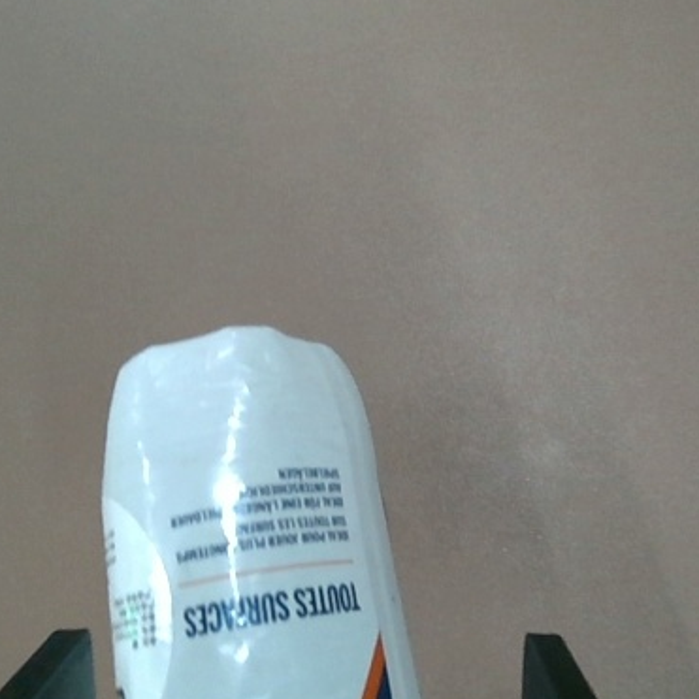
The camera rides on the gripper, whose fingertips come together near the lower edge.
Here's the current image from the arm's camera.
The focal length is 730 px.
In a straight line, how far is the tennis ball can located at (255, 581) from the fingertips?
31 mm
